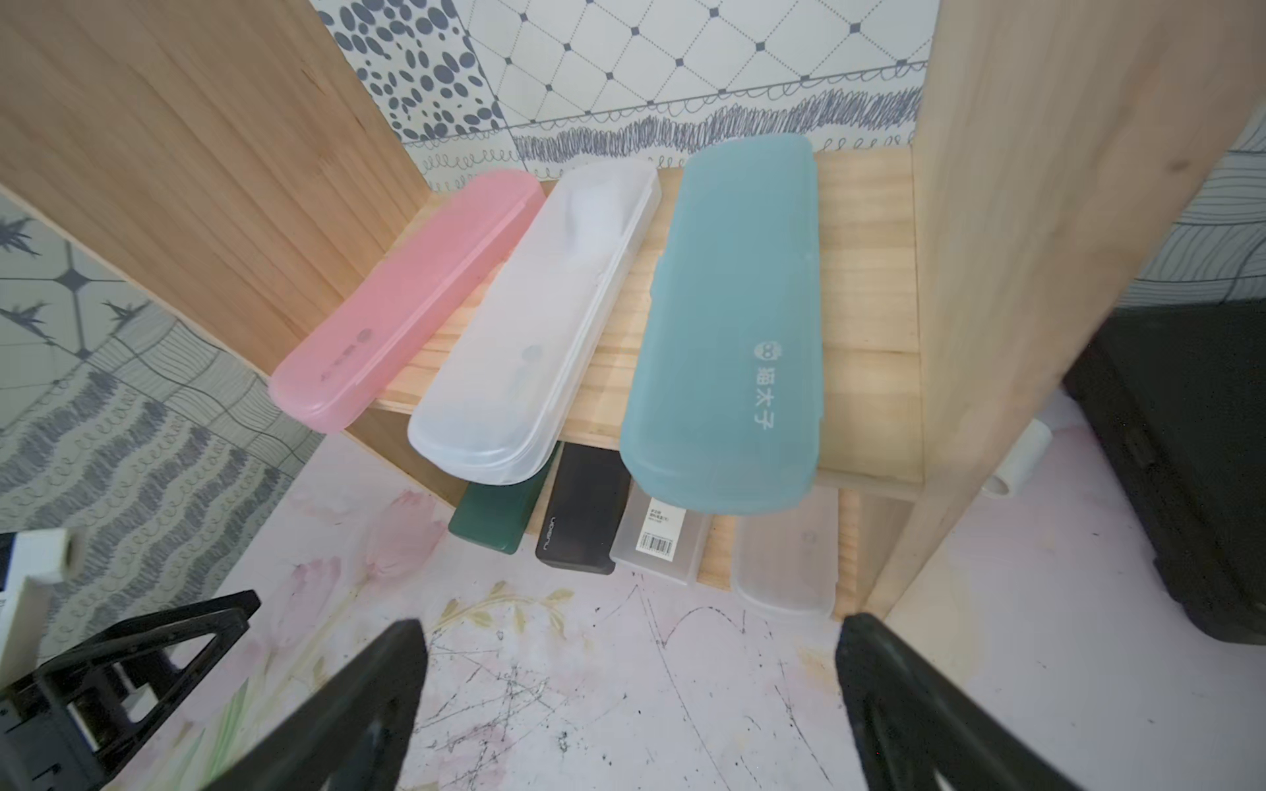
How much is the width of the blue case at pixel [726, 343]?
0.074 m
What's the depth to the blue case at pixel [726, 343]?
0.184 m
